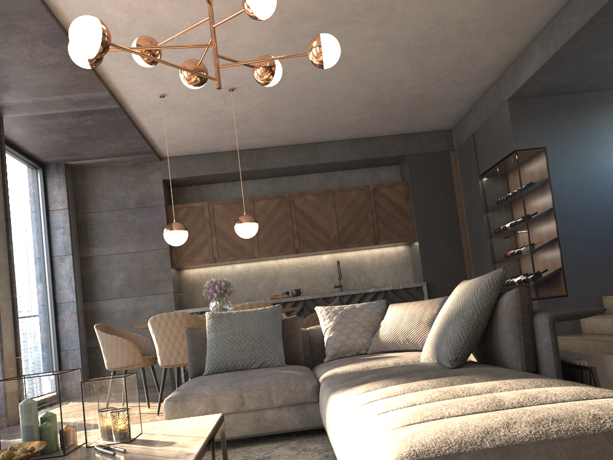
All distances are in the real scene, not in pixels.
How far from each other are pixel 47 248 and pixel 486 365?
604cm

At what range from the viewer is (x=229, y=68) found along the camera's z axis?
17.0ft

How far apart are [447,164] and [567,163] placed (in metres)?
1.92

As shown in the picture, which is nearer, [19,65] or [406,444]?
[406,444]

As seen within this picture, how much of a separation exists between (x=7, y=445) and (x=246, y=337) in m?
1.83

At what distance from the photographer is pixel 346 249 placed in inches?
298

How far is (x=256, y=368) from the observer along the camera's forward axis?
10.8 feet

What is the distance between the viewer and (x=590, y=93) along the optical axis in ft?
19.8

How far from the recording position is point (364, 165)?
7.88 m

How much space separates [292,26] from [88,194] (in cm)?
410

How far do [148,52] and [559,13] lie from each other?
356 centimetres

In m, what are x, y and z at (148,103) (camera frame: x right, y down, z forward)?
(-1.65, -1.30, 5.70)

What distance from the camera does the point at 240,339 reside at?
11.0 feet

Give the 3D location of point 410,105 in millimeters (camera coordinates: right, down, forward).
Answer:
(1256, -1491, 6634)

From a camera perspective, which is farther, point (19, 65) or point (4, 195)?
point (4, 195)

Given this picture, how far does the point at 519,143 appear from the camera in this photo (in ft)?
19.3

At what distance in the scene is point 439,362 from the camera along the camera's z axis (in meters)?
2.40

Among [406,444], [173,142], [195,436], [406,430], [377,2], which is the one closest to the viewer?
[406,444]

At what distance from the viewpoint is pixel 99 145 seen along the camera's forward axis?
21.5ft

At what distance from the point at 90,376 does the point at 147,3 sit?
191 inches

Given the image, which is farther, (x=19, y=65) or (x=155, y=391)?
(x=155, y=391)

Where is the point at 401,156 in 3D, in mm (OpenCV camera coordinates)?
(1340, -1029, 7643)

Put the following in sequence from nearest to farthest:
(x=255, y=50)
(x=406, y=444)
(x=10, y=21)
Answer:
(x=406, y=444) → (x=10, y=21) → (x=255, y=50)
